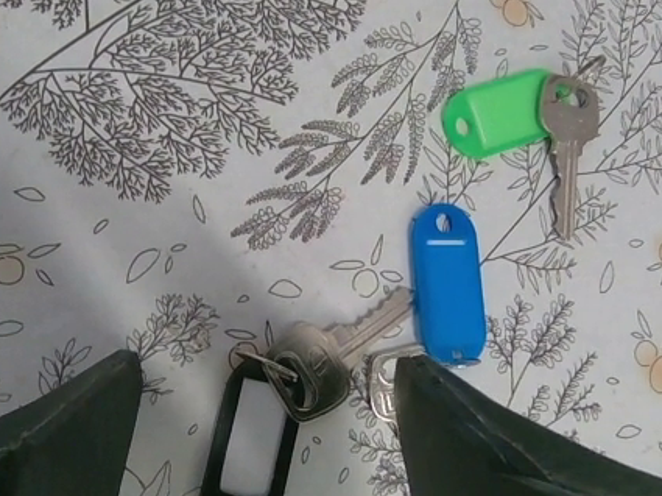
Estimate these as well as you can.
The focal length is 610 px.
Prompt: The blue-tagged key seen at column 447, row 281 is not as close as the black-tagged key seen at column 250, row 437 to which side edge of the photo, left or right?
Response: left

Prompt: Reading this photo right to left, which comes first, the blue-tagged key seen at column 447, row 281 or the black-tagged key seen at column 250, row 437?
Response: the blue-tagged key

